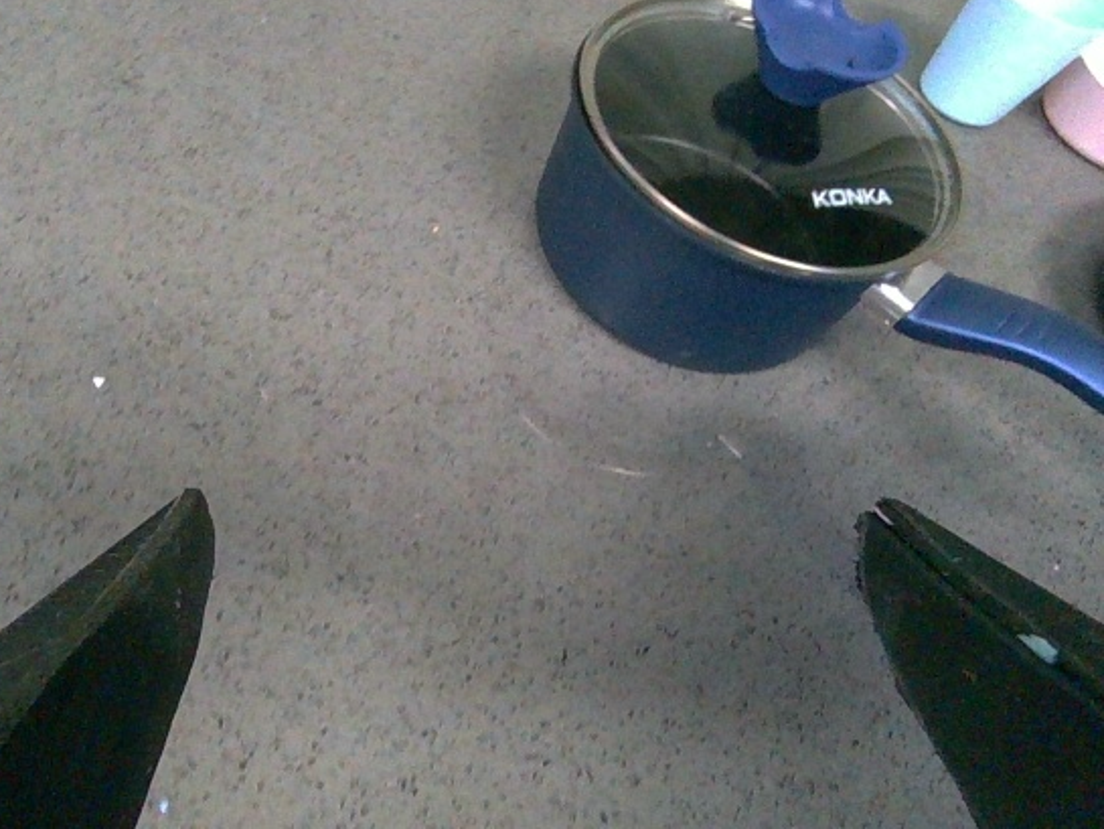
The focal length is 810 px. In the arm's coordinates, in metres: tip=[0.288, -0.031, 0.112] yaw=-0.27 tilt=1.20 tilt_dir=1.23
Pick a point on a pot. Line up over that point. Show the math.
Pot: pixel (701, 250)
Going straight down, the gripper lands at: (348, 795)
Error right in the picture ≈ 0.103 m
Error up in the picture ≈ 0.168 m
Picture right, in the arm's axes = (cos(yaw), sin(yaw)) = (cos(-0.27), sin(-0.27)) = (0.964, -0.267)
Picture up, in the arm's axes = (-sin(yaw), cos(yaw)) = (0.267, 0.964)
Move = error right × picture right + error up × picture up = 0.103 × (0.964, -0.267) + 0.168 × (0.267, 0.964) = (0.144, 0.134) m
New position = tip + move = (0.288, -0.031) + (0.144, 0.134) = (0.432, 0.103) m
Distance to move = √(0.144² + 0.134²) = 0.197 m
Lined up to begin with (within 0.02 m)? 0.197 ≥ 0.02, so no
